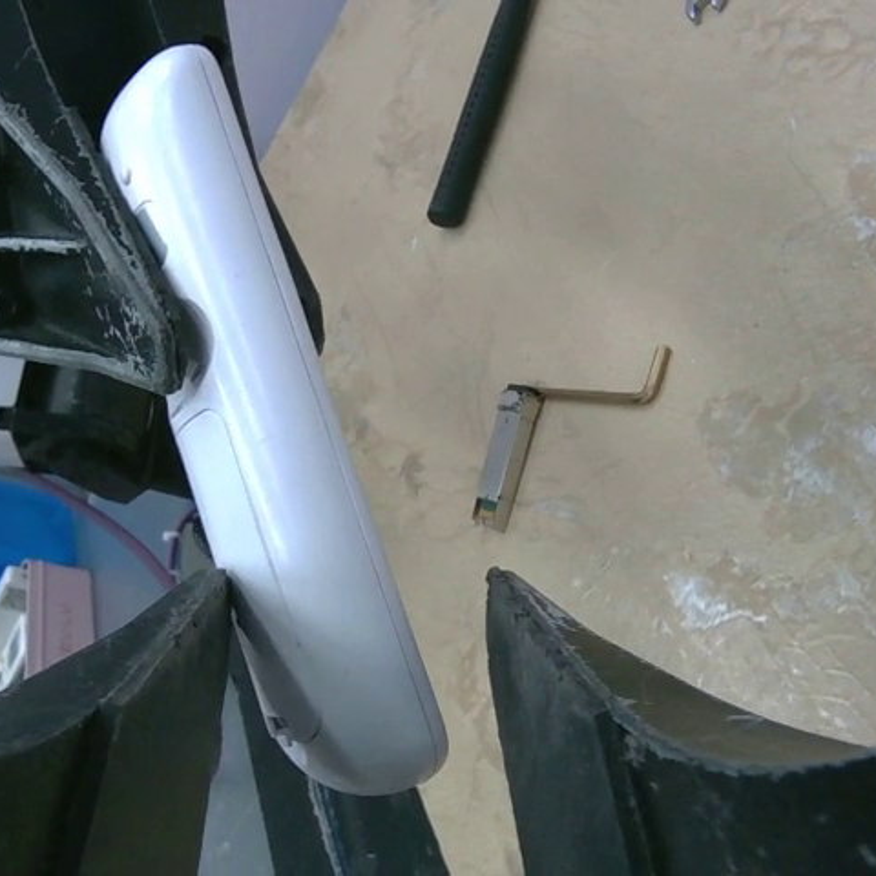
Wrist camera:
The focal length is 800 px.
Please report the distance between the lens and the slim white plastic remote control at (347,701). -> 13 cm.
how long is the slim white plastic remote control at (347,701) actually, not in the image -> 13 cm.
